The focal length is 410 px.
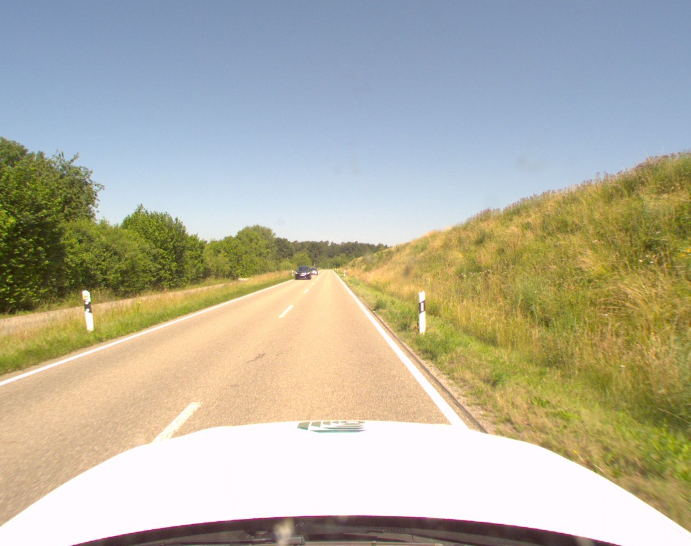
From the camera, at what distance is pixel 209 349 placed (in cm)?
745

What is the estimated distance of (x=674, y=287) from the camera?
25.0 feet

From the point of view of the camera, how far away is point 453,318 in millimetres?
11823

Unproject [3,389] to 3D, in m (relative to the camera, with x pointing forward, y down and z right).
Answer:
(5.03, 1.45, -4.32)

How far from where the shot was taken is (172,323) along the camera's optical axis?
10.8 meters

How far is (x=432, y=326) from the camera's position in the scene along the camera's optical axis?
1046 centimetres

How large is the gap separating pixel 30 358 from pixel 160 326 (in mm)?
4092

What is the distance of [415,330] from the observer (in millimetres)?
9214

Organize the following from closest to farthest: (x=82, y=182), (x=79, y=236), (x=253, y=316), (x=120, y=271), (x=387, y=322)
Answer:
(x=387, y=322)
(x=253, y=316)
(x=79, y=236)
(x=120, y=271)
(x=82, y=182)

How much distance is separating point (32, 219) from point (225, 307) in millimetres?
9071

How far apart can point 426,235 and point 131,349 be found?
38.3 m

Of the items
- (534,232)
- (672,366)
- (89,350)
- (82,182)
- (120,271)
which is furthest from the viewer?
(82,182)

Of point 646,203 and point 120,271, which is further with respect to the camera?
point 120,271

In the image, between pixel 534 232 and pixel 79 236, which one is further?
pixel 79 236

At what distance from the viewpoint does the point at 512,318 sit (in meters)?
8.83

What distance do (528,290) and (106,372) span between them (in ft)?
28.1

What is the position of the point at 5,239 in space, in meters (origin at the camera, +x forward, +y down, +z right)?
(15.00, -1.27, -12.92)

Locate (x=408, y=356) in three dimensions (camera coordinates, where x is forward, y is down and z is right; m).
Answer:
(6.97, 1.36, 1.02)

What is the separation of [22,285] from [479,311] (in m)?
17.8

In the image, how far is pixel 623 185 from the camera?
15.0 m

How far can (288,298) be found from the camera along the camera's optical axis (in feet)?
63.6

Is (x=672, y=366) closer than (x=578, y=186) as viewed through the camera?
Yes

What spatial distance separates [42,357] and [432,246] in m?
28.9
